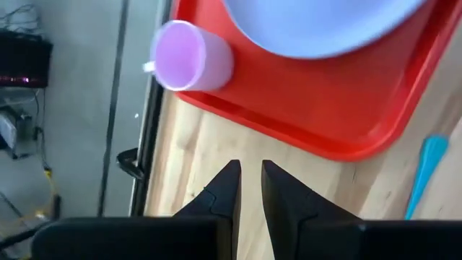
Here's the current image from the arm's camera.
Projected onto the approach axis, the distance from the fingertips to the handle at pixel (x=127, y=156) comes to 340 millimeters.
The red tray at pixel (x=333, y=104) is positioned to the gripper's right.
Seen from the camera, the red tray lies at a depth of 293 millimeters.
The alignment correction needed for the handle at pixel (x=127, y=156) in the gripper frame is 229 millimeters left and 156 millimeters down.
